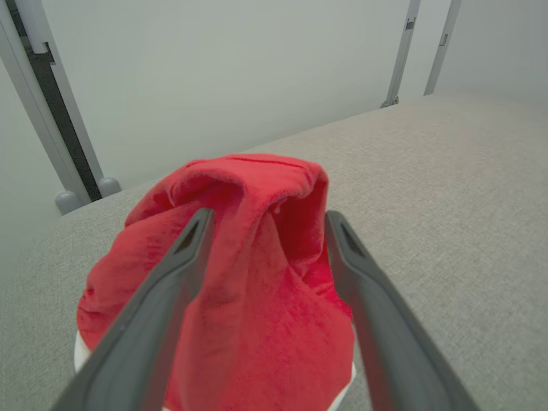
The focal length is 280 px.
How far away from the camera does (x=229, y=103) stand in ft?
2.206

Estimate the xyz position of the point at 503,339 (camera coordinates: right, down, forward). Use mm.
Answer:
(162, 95, 190)

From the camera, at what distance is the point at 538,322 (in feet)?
0.660

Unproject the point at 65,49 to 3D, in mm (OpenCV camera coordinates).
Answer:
(-341, -256, 433)

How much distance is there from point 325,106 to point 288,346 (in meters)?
0.862

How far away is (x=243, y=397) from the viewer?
5.17 inches

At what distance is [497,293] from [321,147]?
282mm

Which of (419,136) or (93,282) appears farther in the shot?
(419,136)

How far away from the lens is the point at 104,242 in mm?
272

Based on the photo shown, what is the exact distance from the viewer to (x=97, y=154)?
54.7cm

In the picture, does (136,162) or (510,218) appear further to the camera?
(136,162)

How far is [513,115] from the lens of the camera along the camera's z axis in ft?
1.784

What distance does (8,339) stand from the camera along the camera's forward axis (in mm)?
211

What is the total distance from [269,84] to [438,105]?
1.318 ft

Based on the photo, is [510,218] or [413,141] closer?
[510,218]

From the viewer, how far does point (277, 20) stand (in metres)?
0.635

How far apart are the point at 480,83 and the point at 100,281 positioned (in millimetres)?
1131
